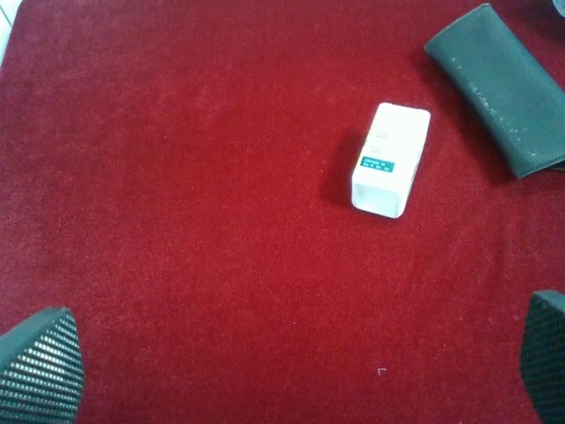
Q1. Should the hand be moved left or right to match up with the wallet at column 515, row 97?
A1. right

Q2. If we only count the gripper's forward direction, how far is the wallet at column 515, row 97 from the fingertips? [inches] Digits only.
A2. 13.0

